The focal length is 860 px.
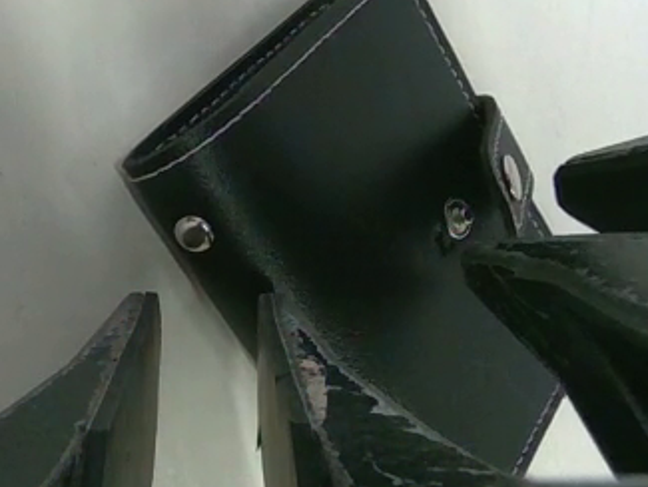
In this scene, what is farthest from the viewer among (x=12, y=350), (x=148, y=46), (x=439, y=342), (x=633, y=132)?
(x=633, y=132)

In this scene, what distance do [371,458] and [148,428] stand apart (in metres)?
0.060

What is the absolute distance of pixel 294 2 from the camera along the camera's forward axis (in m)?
0.181

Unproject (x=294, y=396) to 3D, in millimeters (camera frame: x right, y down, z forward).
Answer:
(-4, 17, 99)

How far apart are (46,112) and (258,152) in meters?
0.037

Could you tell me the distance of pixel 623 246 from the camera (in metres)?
0.125

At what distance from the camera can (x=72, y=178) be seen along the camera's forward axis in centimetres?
14.3

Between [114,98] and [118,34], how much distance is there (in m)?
0.012

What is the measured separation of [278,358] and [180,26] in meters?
0.075

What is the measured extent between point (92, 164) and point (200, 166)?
19 millimetres

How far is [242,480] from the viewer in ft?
0.535

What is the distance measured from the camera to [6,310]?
133mm

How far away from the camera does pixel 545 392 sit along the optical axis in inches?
8.17

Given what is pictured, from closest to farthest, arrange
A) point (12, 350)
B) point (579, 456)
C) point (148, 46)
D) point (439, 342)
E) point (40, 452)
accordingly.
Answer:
point (40, 452) < point (12, 350) < point (148, 46) < point (439, 342) < point (579, 456)

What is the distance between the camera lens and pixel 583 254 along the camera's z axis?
5.08 inches

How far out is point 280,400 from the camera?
0.357 ft

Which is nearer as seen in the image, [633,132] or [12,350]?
[12,350]

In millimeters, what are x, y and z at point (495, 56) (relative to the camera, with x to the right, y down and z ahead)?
(44, -48, 228)

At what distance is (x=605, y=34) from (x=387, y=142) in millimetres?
124

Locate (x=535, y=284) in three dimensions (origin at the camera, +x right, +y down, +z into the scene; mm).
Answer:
(32, 6, 138)

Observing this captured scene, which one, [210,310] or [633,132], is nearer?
[210,310]

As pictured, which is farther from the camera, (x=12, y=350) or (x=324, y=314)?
(x=324, y=314)

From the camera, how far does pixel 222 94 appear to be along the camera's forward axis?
0.163 meters
